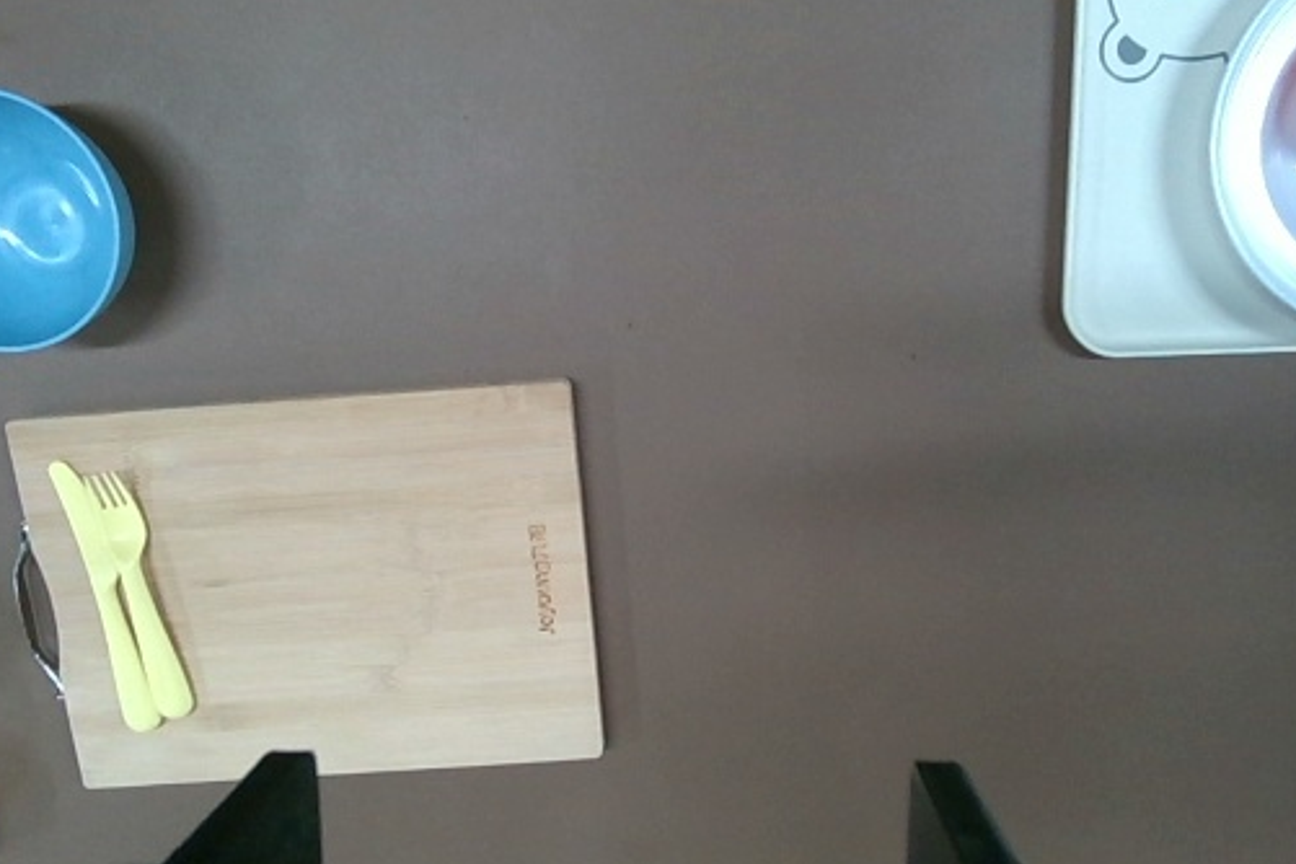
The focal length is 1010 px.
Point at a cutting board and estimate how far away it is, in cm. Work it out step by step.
Position in the image: (368, 567)
Opposite edges: (52, 606), (586, 568)
Size in pixels = √((586 − 52)² + (606 − 568)²) = 535 px
True size ≈ 32.6 cm
Distance = focal length × true size ÷ size in pixels = 1010 × 32.6 ÷ 535 = 61.5 cm
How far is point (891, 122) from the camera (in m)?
0.563
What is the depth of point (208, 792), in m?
0.642
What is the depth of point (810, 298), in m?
0.583
